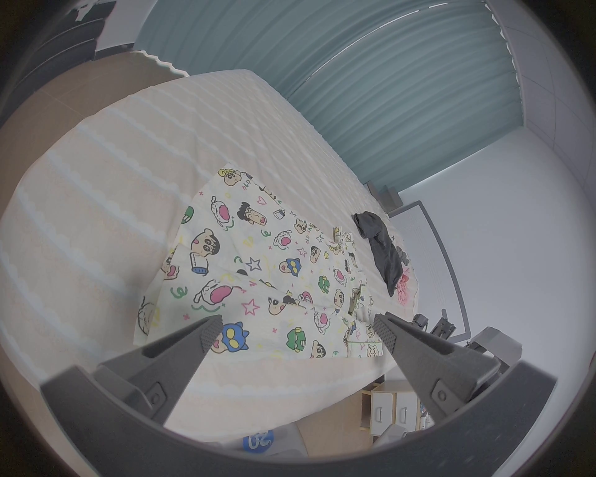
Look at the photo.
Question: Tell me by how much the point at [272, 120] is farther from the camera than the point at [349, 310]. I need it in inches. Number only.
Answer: 6.7

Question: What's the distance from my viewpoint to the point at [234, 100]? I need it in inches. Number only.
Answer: 17.4

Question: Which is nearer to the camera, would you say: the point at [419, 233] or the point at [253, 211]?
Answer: point at [253, 211]

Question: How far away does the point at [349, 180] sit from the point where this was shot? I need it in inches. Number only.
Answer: 42.1

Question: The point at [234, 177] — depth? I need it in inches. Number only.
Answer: 12.0

